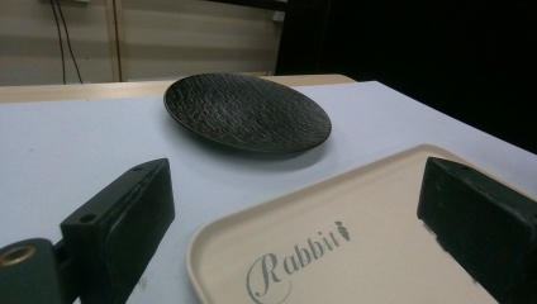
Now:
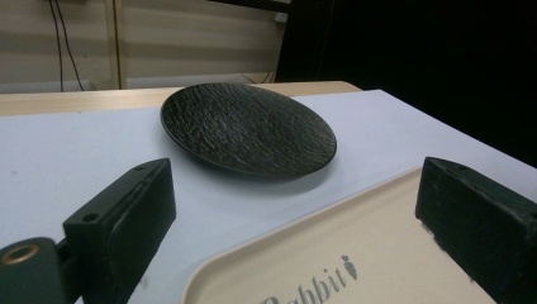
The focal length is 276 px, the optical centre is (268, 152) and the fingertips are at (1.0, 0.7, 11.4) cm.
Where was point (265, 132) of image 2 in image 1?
[263, 117]
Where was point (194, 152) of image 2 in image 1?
[196, 131]
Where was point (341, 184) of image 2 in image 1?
[336, 162]
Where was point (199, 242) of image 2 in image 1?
[201, 210]
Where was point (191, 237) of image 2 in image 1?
[194, 205]
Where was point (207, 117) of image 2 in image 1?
[207, 103]
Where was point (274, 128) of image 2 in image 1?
[271, 113]
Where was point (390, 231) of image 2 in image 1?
[382, 202]
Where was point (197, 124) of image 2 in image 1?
[198, 109]
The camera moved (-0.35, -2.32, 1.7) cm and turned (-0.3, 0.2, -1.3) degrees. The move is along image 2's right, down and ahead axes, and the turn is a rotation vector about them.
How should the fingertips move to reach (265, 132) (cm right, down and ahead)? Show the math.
In image 1: (263, 117)
Lens distortion: small
Corrected for the turn = (263, 117) rotated by (0.3, -0.2, 1.3) degrees = (263, 115)
Shift in y = 115 - 132 = -17 px
Pixels from centre = 115 - 152 = -37 px
Depth = (focal length × move down - pixels from centre × move ahead) / shift = (276 × (-2.32) - (-37) × 1.7) / (-17) = (-640.32 - (-62.9)) / (-17) = -577.42 / (-17) = 34.0 cm
Right of the camera = (x - centre x) × depth / focal length = (265 - 268) × 34.0 / 276 = -0.4 cm
Down from the camera = (y - centre y) × depth / focal length = (132 - 152) × 34.0 / 276 = -2.5 cm
From the fingertips = (right, down, depth) - fingertips = (-0.4, -2.5, 34.0) - (1.0, 0.7, 11.4) = (-1.4, -3.2, 22.6) cm
If I closed now, would that point be between the fingertips? no
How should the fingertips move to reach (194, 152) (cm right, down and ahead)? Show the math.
In image 1: (196, 131)
Lens distortion: small
Corrected for the turn = (196, 131) rotated by (0.3, -0.2, 1.3) degrees = (195, 128)
Shift in y = 128 - 152 = -24 px
Pixels from centre = 128 - 152 = -24 px
Depth = (focal length × move down - pixels from centre × move ahead) / shift = (276 × (-2.32) - (-24) × 1.7) / (-24) = (-640.32 - (-40.8)) / (-24) = -599.52 / (-24) = 25.0 cm
Right of the camera = (x - centre x) × depth / focal length = (194 - 268) × 25.0 / 276 = -6.7 cm
Down from the camera = (y - centre y) × depth / focal length = (152 - 152) × 25.0 / 276 = 0.0 cm
From the fingertips = (right, down, depth) - fingertips = (-6.7, 0.0, 25.0) - (1.0, 0.7, 11.4) = (-7.7, -0.7, 13.6) cm
If I closed now, would that point be between the fingertips? no
